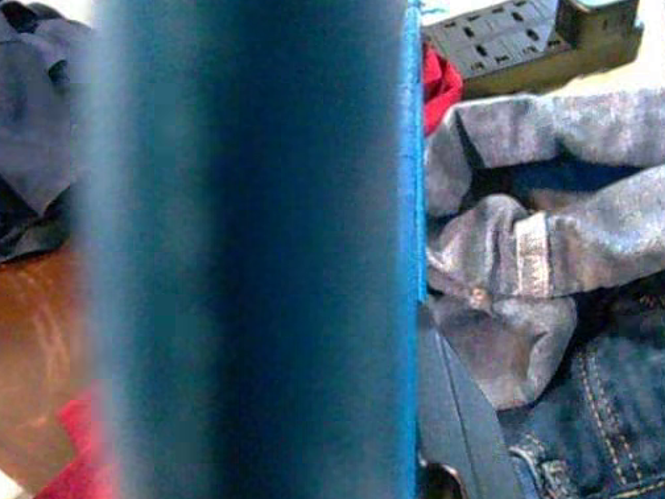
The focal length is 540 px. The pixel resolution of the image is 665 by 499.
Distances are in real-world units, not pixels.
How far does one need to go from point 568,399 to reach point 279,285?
0.159m

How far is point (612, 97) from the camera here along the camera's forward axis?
0.199 m

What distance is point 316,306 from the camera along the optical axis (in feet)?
0.246

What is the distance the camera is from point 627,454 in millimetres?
180

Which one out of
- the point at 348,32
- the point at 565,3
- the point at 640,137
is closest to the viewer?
the point at 348,32

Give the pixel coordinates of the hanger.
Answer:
[257, 231]

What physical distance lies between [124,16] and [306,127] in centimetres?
2.2

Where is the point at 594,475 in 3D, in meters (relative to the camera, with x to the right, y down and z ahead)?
(0.087, 0.075, 0.181)

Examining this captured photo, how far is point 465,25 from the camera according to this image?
0.391 metres

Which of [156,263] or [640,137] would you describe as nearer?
[156,263]

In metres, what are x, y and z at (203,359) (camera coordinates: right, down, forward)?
(-0.015, 0.013, 0.062)

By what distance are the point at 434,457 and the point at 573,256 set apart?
0.160 m

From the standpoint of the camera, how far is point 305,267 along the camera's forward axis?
0.074 m

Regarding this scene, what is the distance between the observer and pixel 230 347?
0.063 metres

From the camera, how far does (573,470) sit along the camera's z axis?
0.182 m

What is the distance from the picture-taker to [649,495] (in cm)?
17.4

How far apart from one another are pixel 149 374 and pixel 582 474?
6.67 inches

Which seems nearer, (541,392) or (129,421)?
(129,421)
